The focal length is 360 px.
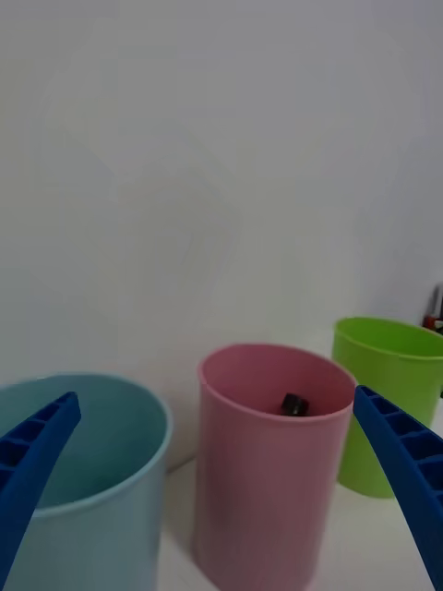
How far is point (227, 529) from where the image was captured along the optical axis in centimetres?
35.5

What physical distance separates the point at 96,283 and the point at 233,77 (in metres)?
0.298

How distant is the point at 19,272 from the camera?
31.9cm

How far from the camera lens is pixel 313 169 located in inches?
23.85

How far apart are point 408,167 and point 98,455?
37.14 inches

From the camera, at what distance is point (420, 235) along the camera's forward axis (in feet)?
3.666

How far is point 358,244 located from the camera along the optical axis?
802 millimetres

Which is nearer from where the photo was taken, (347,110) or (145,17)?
(145,17)

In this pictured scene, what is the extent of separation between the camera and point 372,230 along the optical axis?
83.9 cm

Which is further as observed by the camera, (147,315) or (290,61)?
(290,61)

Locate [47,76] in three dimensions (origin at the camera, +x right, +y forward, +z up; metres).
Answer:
(-0.144, 0.300, 0.185)

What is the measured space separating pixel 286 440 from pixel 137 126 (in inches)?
13.07

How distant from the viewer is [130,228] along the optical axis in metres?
0.387

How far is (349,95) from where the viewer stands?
0.631m

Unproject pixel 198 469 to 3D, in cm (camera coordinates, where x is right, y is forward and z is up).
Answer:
(-2.2, 37.9, -18.0)

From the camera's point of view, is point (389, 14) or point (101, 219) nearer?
point (101, 219)

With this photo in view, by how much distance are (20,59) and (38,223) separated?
0.420 ft

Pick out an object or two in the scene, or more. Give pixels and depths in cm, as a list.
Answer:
- pink bin (267, 480): 32.4 cm
- cap (294, 404): 44.2 cm
